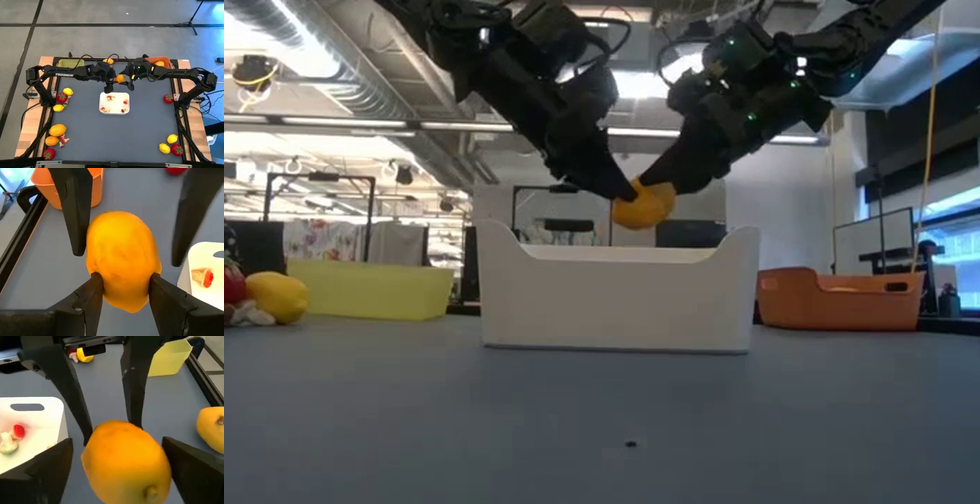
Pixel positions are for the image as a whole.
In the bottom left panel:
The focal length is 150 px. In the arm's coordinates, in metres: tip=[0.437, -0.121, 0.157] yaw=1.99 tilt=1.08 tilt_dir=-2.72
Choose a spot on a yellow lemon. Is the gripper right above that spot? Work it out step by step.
Yellow lemon: at (221, 429)
Spot straight below the gripper: (115, 445)
Error right in the image ≈ 0.175 m
Error up in the image ≈ 0.083 m
Image right, in the arm's axes = (cos(yaw), sin(yaw)) = (cos(1.99), sin(1.99)) = (-0.407, 0.913)
Image up, in the arm's axes = (-sin(yaw), cos(yaw)) = (-0.913, -0.407)
Move = error right · image right + error up · image up = 0.175 · (-0.407, 0.913) + 0.083 · (-0.913, -0.407) = (-0.147, 0.126) m
Goal = tip + move = (0.437, -0.121) + (-0.147, 0.126) = (0.290, 0.005) m
Distance to move = √((-0.147)² + 0.126²) = 0.194 m
Lined up (within 0.02 m)? 0.194 ≥ 0.02, so no
